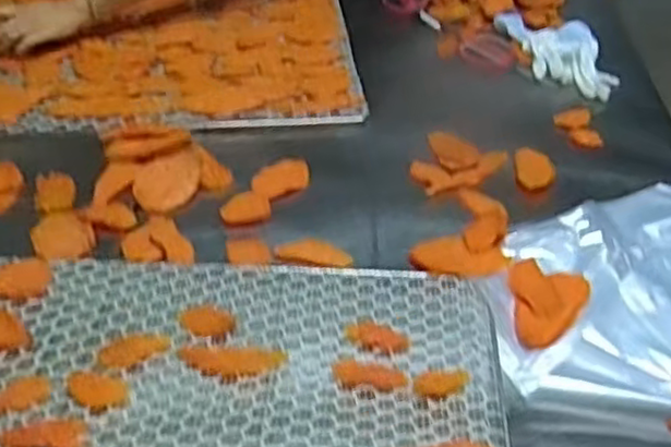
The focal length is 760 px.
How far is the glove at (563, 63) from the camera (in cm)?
129.2
